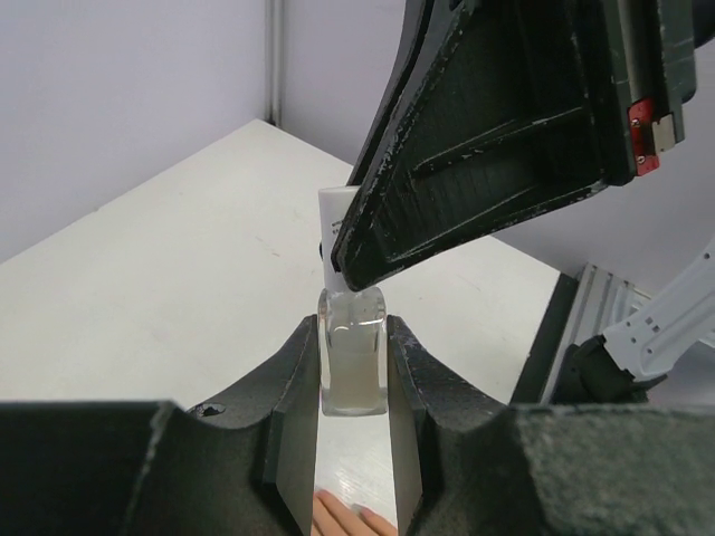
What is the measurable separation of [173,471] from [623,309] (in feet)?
2.780

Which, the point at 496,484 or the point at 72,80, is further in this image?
the point at 72,80

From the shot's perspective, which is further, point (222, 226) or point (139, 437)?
point (222, 226)

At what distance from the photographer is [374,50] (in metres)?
0.783

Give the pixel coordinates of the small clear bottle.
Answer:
(354, 380)

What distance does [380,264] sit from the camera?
13.0 cm

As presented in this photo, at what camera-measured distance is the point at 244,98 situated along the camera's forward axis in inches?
35.18

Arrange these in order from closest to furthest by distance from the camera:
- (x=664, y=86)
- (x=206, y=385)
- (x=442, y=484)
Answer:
(x=442, y=484)
(x=664, y=86)
(x=206, y=385)

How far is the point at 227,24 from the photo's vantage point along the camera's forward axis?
0.761 meters

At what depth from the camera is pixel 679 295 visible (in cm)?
42.2

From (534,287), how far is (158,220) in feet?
2.103

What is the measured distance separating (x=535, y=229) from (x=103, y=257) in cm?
73.7

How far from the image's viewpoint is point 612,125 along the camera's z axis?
0.385 ft

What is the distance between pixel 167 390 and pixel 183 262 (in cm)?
21.0

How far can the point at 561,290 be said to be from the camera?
29.97 inches

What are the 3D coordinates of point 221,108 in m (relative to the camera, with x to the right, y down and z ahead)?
(-0.270, -0.324, 0.852)

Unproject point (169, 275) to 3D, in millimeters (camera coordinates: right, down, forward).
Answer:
(-283, 1, 647)

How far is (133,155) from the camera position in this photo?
2.382 ft
